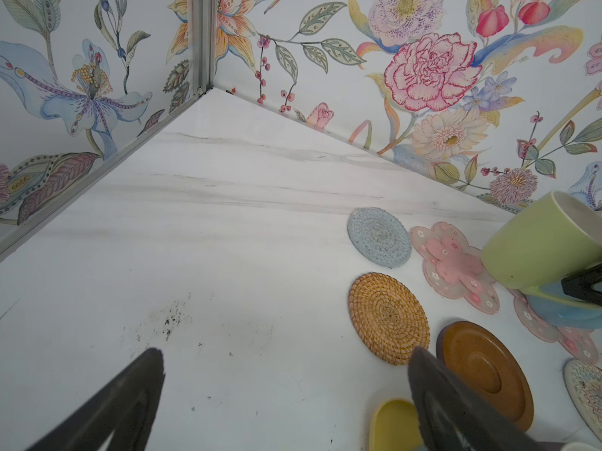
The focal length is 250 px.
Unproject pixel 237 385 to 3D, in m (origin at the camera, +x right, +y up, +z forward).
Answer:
(-0.060, -0.139, 0.235)

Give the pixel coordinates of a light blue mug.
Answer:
(569, 312)

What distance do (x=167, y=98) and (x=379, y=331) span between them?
543 mm

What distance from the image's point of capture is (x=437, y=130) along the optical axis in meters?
0.550

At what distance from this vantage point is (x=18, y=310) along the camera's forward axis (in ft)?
0.702

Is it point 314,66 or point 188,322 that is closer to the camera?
point 188,322

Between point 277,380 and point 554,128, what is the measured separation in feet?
2.125

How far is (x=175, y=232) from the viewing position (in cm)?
30.6

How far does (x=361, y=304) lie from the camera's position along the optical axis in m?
0.322

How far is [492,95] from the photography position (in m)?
0.492

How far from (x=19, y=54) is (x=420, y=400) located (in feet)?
1.403

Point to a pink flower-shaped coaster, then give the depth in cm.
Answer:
[452,262], 42.2 cm

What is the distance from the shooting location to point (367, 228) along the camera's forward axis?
0.408m

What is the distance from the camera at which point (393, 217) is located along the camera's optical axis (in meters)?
0.441

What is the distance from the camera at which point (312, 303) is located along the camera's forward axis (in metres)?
0.308

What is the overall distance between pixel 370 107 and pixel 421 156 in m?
0.160

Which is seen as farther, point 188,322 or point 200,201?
point 200,201

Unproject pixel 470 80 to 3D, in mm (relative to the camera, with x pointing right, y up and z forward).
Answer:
(313, 252, 483)

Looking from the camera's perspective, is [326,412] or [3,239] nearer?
[326,412]
